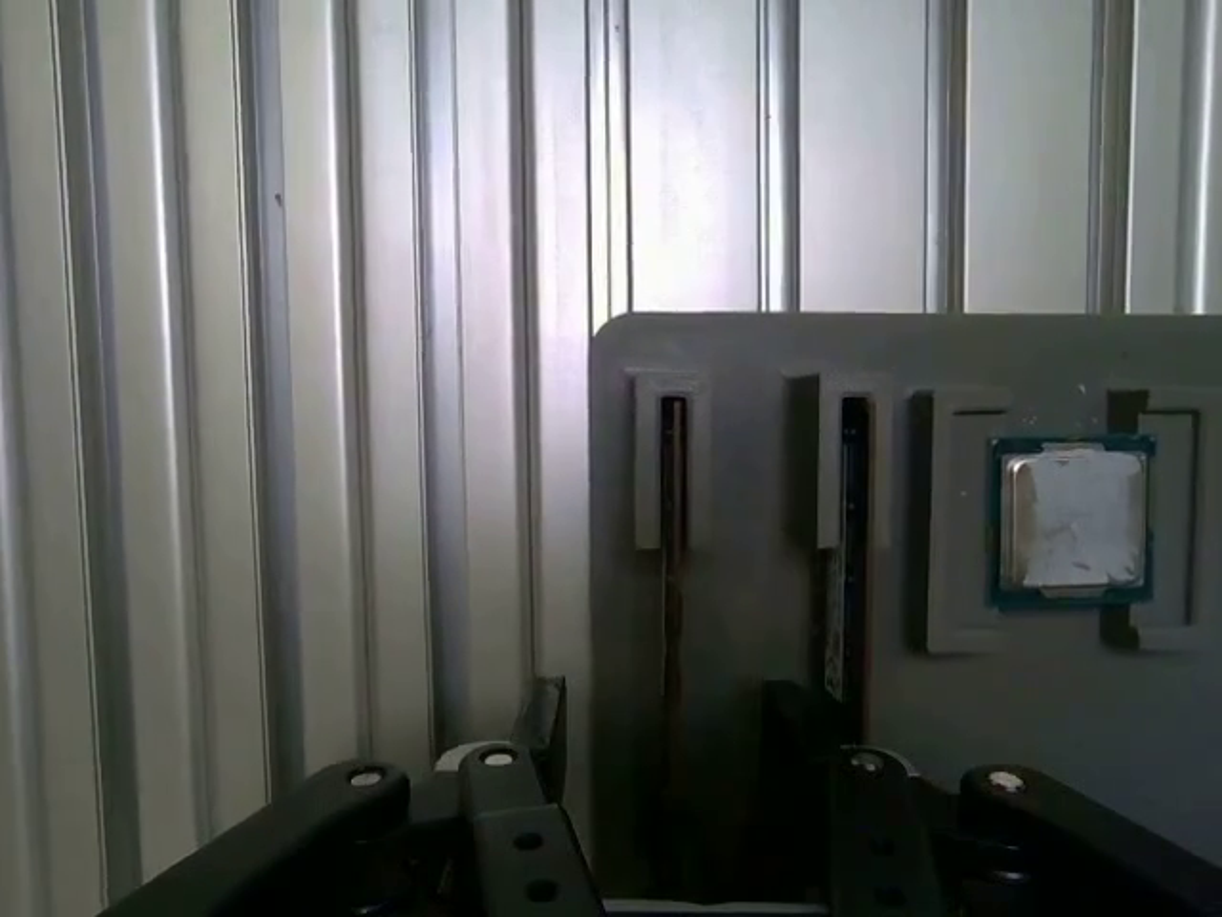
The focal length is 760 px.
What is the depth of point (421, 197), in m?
0.172
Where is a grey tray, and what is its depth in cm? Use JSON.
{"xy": [764, 362], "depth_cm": 16.6}
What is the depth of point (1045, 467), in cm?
15.9
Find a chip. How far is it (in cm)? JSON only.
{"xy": [1070, 520], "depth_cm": 16.0}
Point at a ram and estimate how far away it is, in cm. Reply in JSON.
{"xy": [673, 501], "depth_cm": 15.2}
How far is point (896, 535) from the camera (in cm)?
16.8
